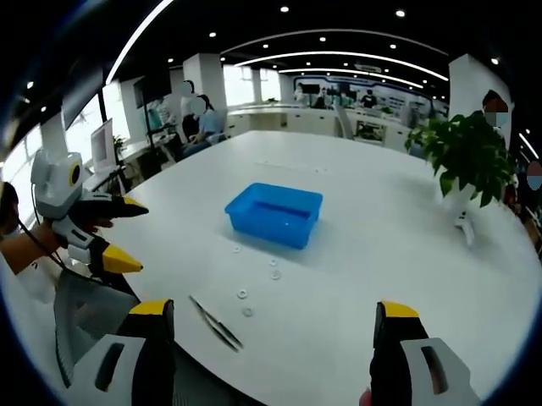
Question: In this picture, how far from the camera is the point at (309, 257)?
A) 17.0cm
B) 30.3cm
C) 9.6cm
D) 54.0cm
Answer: B) 30.3cm

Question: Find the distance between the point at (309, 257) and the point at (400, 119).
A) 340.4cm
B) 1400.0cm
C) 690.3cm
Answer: A) 340.4cm

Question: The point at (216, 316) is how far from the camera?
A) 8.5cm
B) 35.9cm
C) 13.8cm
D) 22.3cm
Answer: D) 22.3cm

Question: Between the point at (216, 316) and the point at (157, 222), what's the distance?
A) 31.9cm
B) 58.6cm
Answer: A) 31.9cm

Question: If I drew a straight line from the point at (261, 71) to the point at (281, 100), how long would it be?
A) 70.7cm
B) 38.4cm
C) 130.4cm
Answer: C) 130.4cm

